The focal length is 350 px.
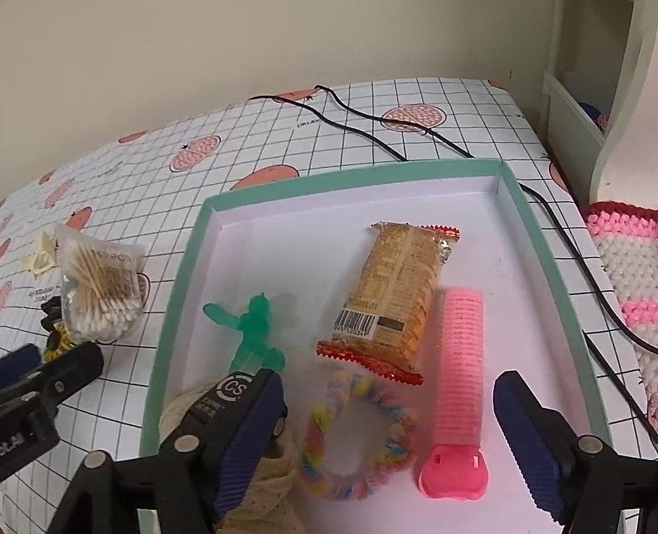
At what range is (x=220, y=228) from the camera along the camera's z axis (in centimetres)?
27.6

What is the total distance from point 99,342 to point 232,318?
136 millimetres

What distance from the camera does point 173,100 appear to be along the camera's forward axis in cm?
48.5

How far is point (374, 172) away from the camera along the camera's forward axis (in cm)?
24.0

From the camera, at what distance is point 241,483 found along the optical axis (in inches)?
2.92

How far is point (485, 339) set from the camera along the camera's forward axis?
0.569 ft

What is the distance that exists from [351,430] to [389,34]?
1.518 ft

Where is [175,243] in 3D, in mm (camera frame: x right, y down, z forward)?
(-138, -22, 288)

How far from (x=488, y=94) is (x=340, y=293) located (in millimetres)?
324

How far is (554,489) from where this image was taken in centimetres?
5.4

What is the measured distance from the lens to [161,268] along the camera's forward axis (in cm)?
27.2

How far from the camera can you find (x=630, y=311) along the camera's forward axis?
16.7 cm

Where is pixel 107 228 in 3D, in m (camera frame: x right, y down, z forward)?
(-0.255, -0.046, 0.337)

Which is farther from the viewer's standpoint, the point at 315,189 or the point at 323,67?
the point at 323,67

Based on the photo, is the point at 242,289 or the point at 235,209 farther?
the point at 235,209

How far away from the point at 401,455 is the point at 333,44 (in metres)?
0.479

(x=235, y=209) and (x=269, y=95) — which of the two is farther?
(x=269, y=95)

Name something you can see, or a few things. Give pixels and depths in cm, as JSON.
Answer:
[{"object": "box", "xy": [184, 278], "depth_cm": 22.3}, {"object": "pink hair roller", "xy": [458, 380], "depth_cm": 14.0}, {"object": "snack packet", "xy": [396, 300], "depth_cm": 17.2}, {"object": "crocheted mat", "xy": [656, 267], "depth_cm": 17.8}, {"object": "pastel scrunchie", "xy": [356, 442], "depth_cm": 15.7}, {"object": "green balloon dog", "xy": [257, 334], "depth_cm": 19.9}]
